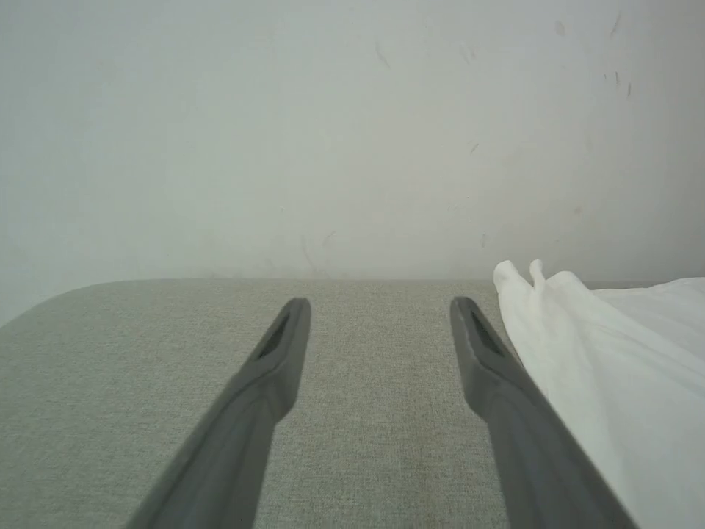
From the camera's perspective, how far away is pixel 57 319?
37.5cm

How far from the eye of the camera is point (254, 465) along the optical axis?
68 millimetres

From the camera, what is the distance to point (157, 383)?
270 mm

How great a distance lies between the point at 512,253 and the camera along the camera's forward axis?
1.663 ft

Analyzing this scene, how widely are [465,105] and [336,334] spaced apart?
0.311 metres

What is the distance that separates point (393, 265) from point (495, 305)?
0.227 meters

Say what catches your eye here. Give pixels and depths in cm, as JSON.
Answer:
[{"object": "shirt", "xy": [697, 383], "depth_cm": 21.5}]

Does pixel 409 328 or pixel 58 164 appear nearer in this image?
pixel 409 328

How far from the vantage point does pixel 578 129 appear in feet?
1.349

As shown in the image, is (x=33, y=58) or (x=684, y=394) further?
(x=33, y=58)

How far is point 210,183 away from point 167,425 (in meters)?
0.356

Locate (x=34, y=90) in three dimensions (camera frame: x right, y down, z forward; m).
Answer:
(-0.401, -0.219, 0.472)

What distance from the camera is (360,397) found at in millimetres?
240

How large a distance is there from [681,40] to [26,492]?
0.680 m

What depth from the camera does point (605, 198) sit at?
44.9cm

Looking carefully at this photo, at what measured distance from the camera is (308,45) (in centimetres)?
40.5

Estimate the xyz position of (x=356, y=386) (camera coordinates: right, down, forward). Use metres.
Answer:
(0.003, 0.084, 0.249)

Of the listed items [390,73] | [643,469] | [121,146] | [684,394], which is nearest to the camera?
[643,469]
